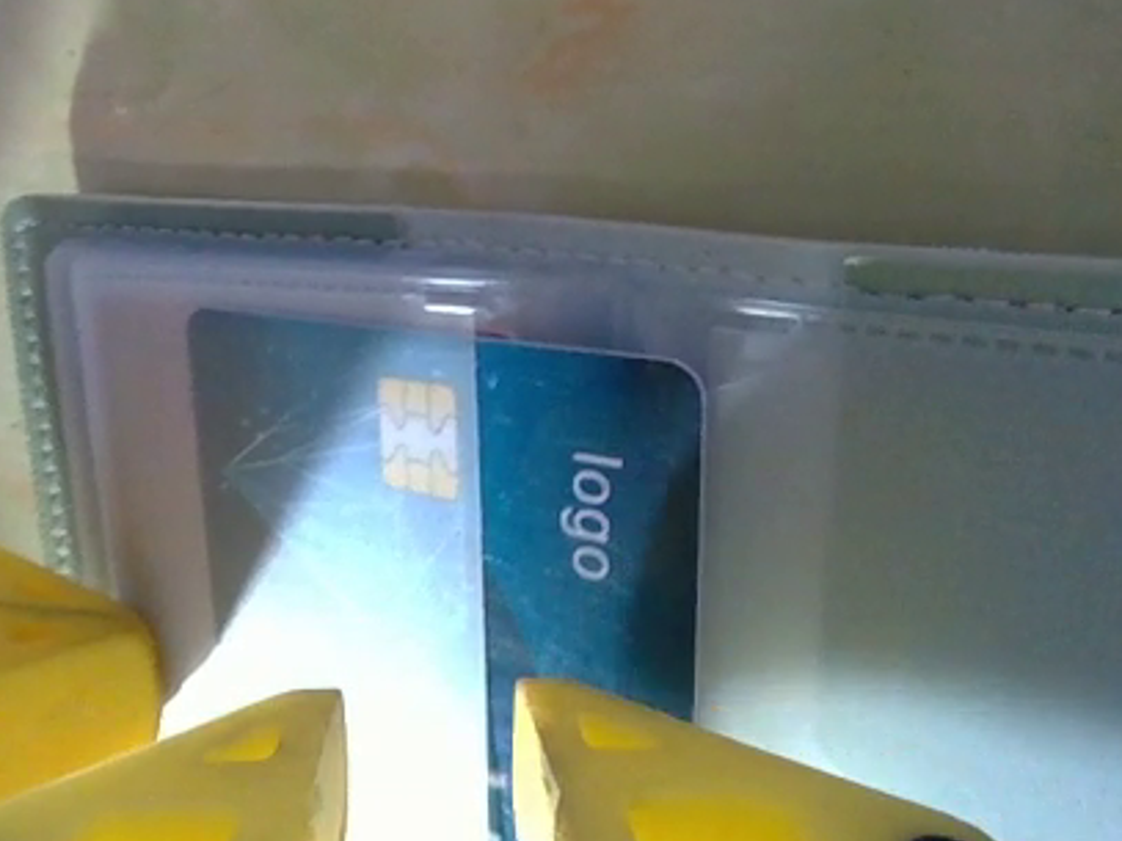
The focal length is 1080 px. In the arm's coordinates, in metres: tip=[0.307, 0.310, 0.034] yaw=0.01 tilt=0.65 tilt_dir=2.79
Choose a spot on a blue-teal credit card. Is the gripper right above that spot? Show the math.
Blue-teal credit card: at (585, 508)
Spot straight below the gripper: (526, 653)
Gap right in the picture ≈ 0.006 m
Gap up in the picture ≈ 0.016 m
Picture right, in the arm's axes = (cos(yaw), sin(yaw)) = (cos(0.01), sin(0.01)) = (1.000, 0.010)
Picture up, in the arm's axes = (-sin(yaw), cos(yaw)) = (-0.010, 1.000)
Move = gap right · picture right + gap up · picture up = 0.006 · (1.000, 0.010) + 0.016 · (-0.010, 1.000) = (0.006, 0.016) m
New position = tip + move = (0.307, 0.310) + (0.006, 0.016) = (0.313, 0.326) m
Distance to move = √(0.006² + 0.016²) = 0.017 m
Lined up (within 0.02 m)? 0.017 < 0.02, so yes
